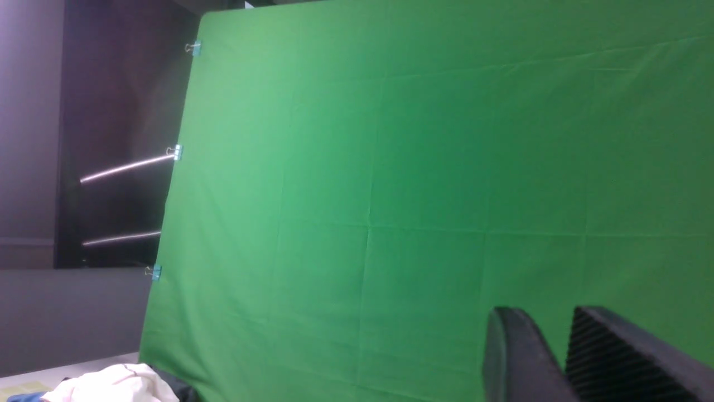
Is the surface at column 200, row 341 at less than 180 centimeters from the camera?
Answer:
yes
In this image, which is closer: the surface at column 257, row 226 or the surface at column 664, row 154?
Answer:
the surface at column 664, row 154
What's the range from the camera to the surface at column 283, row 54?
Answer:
94.0 centimeters
